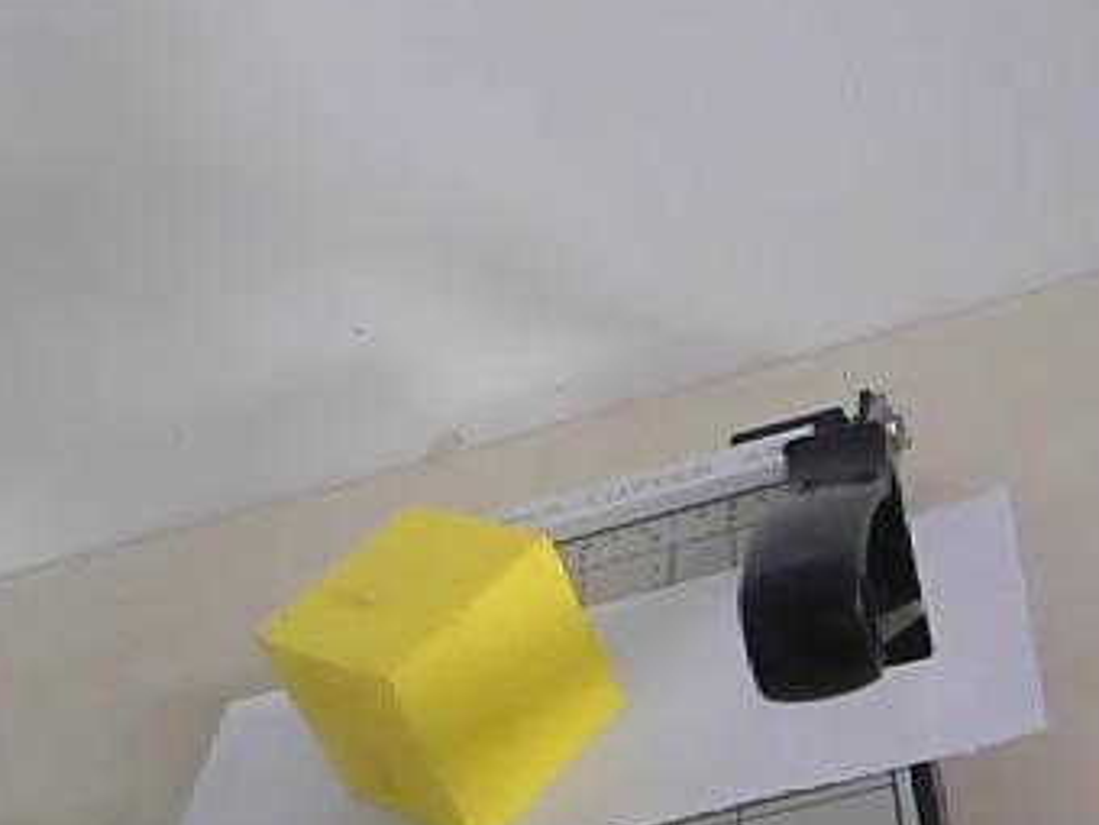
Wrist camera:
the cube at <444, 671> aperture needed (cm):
8.4
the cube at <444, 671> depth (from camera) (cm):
39.4
